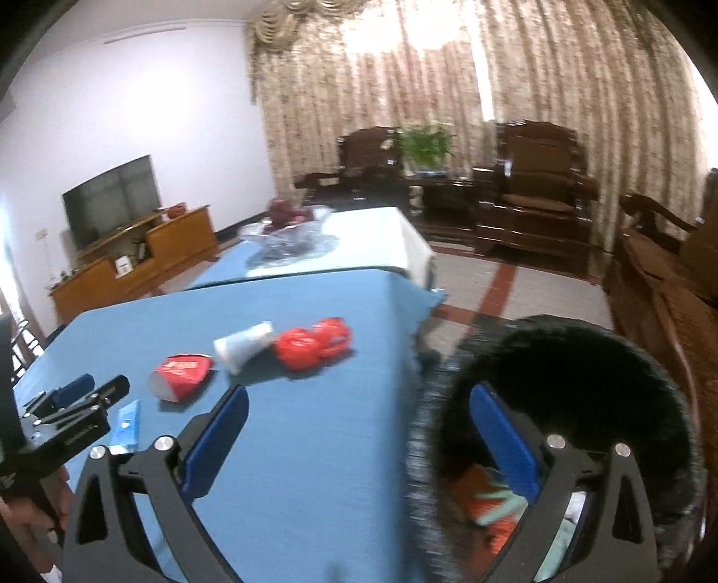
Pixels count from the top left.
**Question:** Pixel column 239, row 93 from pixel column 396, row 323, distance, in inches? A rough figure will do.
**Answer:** roughly 166 in

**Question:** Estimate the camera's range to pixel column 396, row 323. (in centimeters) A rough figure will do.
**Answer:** Roughly 40 cm from the viewpoint.

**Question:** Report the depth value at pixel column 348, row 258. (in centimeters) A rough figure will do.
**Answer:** The depth is 61 cm.

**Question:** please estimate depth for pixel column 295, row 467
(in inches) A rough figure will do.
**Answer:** Maybe 8 in.

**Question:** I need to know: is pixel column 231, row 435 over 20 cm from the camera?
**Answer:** no

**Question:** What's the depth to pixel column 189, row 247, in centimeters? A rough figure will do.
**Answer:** Its depth is about 257 cm.

